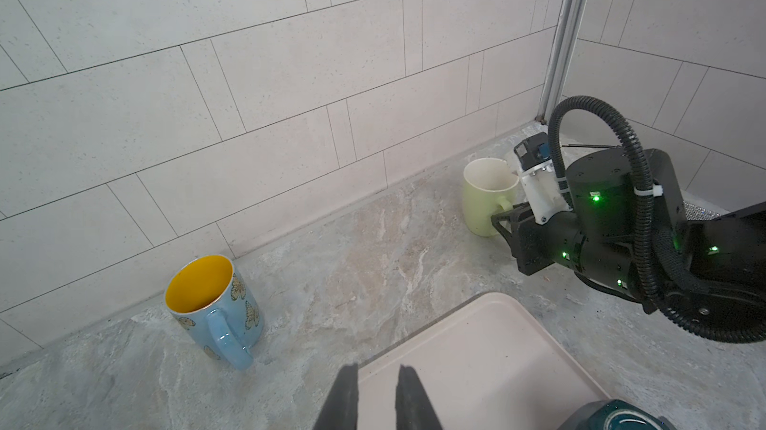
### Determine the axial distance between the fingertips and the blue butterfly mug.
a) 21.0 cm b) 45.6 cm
a)

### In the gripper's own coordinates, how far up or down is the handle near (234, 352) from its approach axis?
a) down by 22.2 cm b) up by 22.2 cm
a)

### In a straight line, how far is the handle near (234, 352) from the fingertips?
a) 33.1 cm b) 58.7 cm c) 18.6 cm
a)

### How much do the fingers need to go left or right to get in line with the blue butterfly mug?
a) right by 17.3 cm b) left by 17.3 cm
b)

